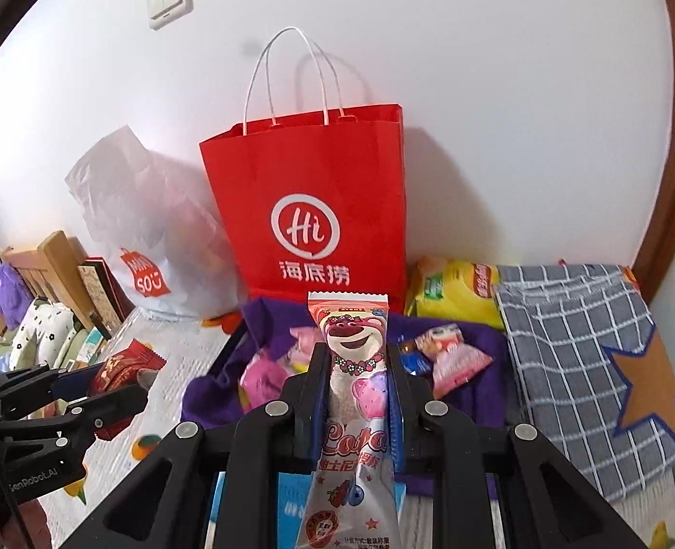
(1) How far does the camera sit from the pink bear-printed packet in mm? Roughly is fine. Answer in JSON.
Solution: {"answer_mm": 98}
(2) Could you work out the distance between the spot at pixel (390, 118) and the spot at pixel (126, 360) in mm? Roughly is fine. Answer in JSON.
Solution: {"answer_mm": 346}
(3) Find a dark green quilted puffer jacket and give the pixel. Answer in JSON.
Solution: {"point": null}
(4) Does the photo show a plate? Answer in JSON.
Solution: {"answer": false}
